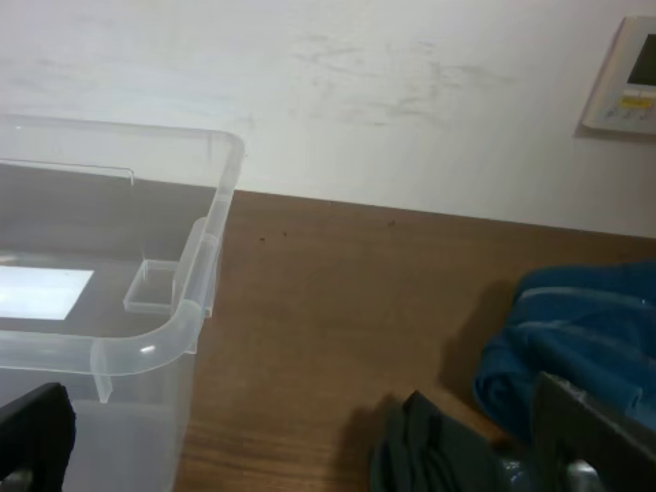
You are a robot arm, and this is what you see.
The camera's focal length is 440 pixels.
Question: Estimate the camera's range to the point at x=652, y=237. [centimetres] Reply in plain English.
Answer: The point at x=652, y=237 sits about 67.1 cm away.

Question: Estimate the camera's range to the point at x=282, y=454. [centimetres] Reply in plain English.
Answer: The point at x=282, y=454 sits about 27.3 cm away.

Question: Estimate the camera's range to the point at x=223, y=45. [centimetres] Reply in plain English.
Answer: The point at x=223, y=45 sits about 53.1 cm away.

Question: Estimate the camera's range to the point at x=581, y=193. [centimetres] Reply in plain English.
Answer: The point at x=581, y=193 sits about 63.7 cm away.

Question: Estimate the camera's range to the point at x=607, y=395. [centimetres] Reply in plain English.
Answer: The point at x=607, y=395 sits about 26.3 cm away.

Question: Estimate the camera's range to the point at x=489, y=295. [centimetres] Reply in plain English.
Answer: The point at x=489, y=295 sits about 47.2 cm away.

